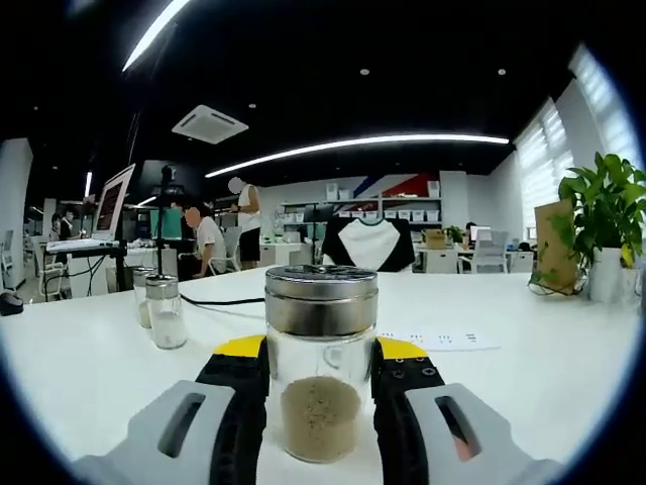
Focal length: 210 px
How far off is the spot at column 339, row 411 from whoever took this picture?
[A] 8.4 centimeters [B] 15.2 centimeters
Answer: A
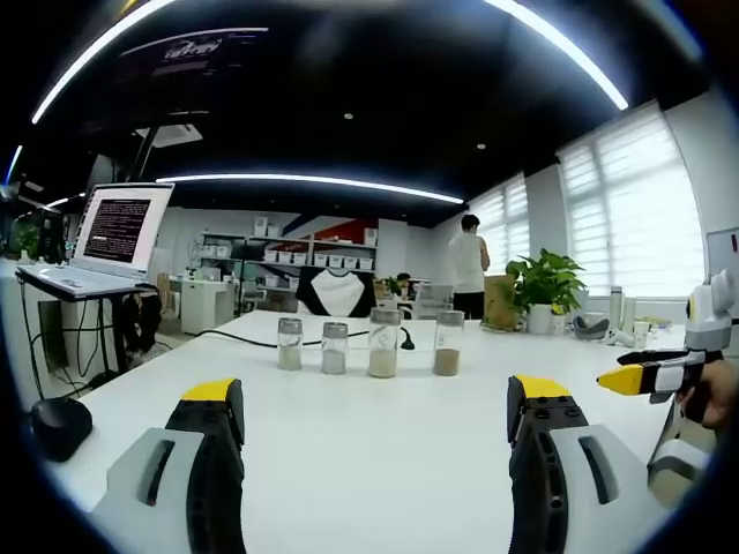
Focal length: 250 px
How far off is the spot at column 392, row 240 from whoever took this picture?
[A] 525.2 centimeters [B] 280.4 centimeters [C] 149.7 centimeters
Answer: A
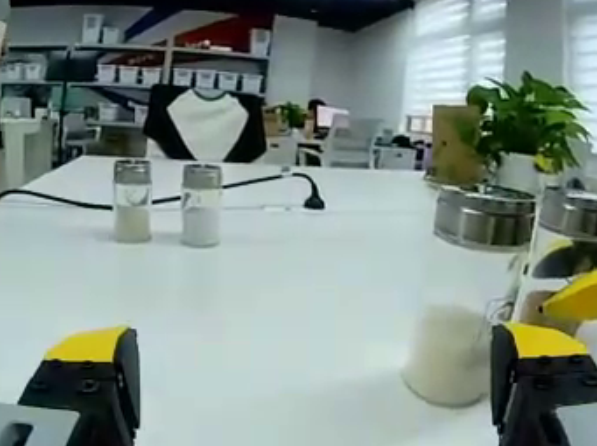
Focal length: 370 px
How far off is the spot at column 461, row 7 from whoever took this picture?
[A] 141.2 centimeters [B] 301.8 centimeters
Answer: B
